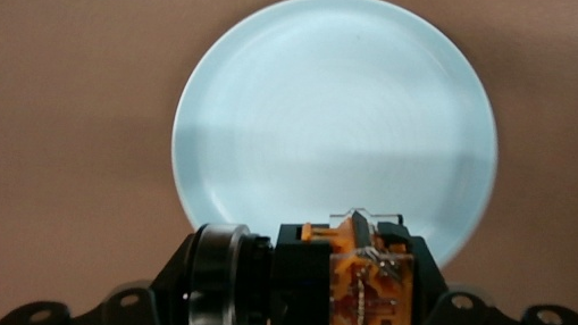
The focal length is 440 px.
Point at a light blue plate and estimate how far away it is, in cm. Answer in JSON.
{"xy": [333, 105], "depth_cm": 26.1}
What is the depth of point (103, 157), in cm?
27.4
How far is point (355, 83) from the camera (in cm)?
25.8
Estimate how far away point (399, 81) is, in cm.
25.7
